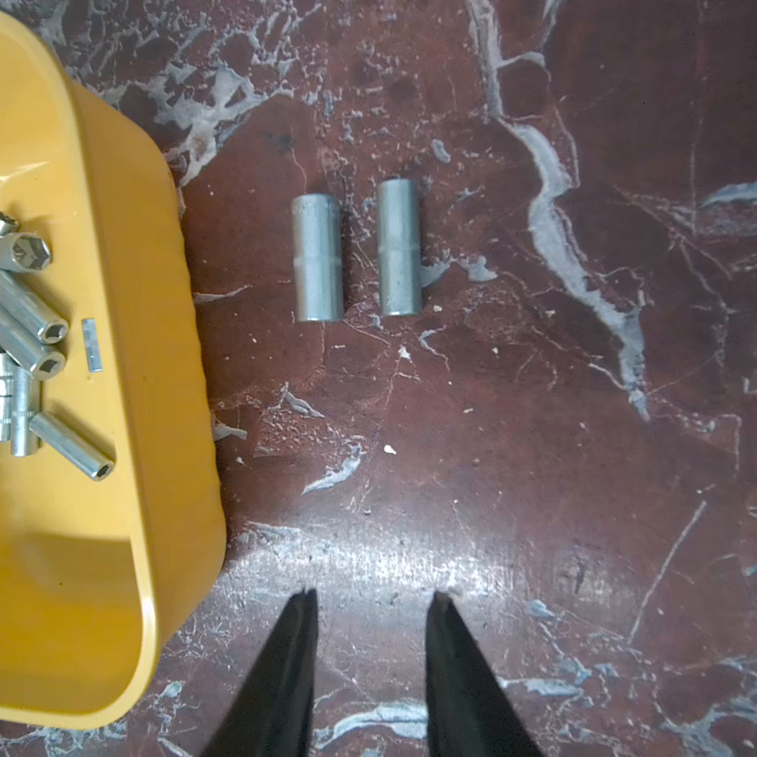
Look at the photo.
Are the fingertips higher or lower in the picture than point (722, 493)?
Lower.
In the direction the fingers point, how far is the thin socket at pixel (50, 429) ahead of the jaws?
12.2 cm.
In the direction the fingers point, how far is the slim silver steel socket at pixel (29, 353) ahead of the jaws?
13.1 cm.
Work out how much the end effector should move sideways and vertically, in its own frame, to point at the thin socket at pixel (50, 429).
Left: 16.6 cm; down: 3.6 cm.
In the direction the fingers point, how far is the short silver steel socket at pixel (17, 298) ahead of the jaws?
14.4 cm.
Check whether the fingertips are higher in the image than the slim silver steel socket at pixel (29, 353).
No.
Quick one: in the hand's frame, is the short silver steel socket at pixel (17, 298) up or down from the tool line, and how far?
Up: 2.4 cm.
